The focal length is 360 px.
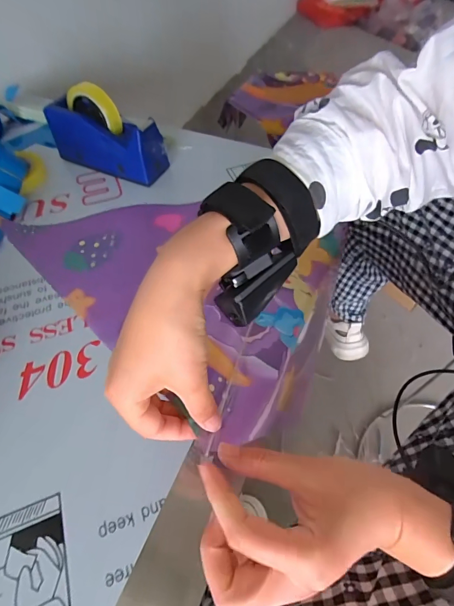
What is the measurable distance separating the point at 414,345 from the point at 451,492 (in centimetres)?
77.2

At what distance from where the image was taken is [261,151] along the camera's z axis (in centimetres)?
72.0

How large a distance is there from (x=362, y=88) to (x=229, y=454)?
0.263 metres

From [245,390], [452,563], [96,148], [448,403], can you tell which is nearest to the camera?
[452,563]

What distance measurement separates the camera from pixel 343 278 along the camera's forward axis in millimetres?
744

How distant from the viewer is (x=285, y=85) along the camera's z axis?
3.330ft

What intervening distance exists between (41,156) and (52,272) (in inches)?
11.38

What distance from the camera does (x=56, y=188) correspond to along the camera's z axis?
2.100 feet

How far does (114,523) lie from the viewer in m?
0.337

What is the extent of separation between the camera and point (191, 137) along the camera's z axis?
73.3 centimetres

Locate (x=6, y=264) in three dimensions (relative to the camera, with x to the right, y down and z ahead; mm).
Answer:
(-324, -57, 531)

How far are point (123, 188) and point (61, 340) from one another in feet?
1.021

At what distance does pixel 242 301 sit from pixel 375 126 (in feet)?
0.486

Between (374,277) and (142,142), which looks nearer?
(142,142)

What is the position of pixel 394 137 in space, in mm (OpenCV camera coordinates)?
(114, -113, 239)

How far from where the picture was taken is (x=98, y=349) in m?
0.443

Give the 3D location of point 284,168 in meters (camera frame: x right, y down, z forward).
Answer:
(0.038, -0.089, 0.234)

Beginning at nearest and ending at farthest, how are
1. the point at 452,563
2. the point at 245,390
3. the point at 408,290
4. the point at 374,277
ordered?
the point at 452,563
the point at 245,390
the point at 408,290
the point at 374,277

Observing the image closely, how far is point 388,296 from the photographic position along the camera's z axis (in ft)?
3.319

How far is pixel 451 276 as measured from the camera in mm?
446

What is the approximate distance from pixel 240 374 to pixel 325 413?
0.624 metres

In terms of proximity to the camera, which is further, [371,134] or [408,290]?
[408,290]

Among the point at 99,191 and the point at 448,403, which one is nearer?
the point at 448,403
